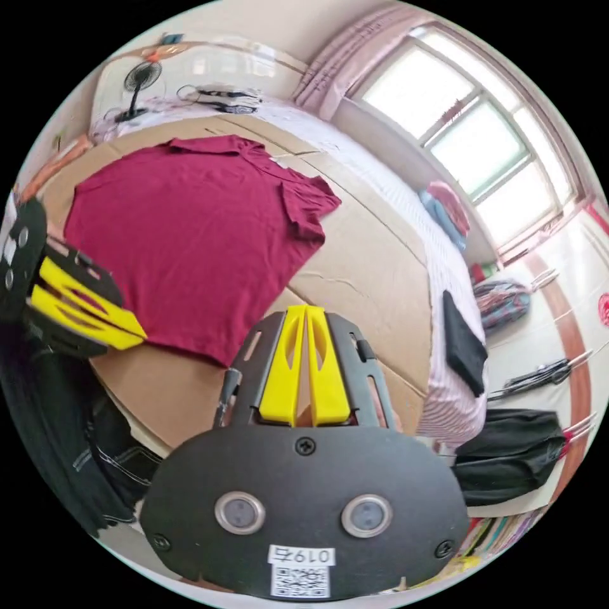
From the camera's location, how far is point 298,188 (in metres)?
0.42

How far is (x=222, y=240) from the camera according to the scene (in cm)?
27.0

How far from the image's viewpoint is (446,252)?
44.99 inches

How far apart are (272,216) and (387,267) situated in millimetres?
354

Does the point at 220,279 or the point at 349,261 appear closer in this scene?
the point at 220,279

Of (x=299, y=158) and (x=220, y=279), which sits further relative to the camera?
(x=299, y=158)

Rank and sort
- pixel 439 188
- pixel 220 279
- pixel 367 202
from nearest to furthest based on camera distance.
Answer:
pixel 220 279 < pixel 367 202 < pixel 439 188

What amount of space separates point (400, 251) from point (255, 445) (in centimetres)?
71.8

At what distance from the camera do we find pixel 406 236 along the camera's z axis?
2.375 ft

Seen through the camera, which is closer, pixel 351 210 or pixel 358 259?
pixel 358 259

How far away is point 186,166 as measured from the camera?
0.29 metres

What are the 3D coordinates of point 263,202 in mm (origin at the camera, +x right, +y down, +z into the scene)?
(-91, -233, 349)

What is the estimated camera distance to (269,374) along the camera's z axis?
0.07m

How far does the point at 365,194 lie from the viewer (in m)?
0.69

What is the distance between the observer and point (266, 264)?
289mm

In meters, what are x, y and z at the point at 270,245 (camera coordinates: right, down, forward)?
(-0.062, -0.113, 0.309)

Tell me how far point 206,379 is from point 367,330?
0.30 m

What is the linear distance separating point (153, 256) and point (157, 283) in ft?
0.17

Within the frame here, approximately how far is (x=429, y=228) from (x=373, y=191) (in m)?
0.76

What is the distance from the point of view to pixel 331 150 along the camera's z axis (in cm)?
90.6

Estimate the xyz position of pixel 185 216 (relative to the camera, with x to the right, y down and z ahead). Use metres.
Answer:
(-0.214, -0.165, 0.252)

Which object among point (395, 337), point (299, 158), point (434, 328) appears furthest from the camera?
point (299, 158)

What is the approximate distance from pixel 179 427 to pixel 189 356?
0.10 meters
